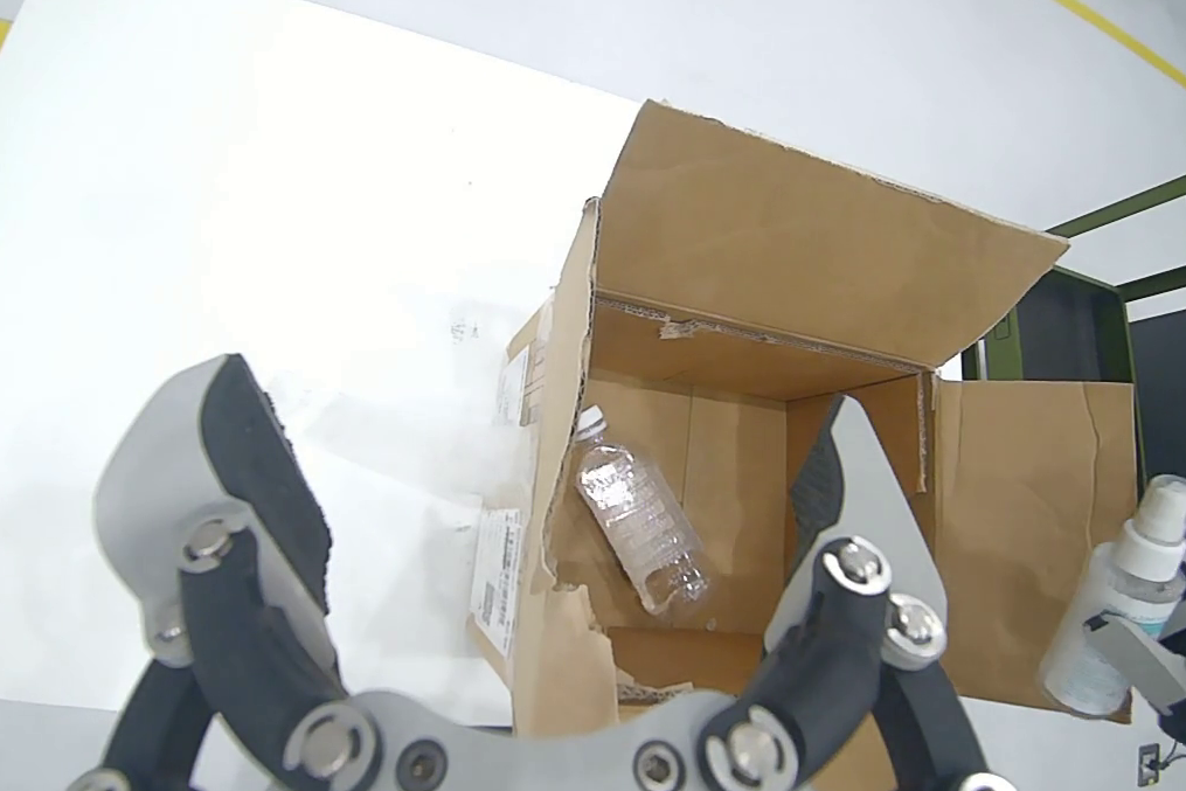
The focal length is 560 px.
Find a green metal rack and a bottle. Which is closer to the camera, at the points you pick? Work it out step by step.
Green metal rack: pixel (1072, 332), depth ~ 102.1 cm
Bottle: pixel (656, 547), depth ~ 46.2 cm
Depths: 46.2 < 102.1
Closer to the camera: bottle
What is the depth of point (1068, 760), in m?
1.423
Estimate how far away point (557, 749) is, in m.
0.061
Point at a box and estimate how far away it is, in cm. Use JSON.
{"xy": [739, 280], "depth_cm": 34.7}
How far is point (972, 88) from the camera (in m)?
1.737
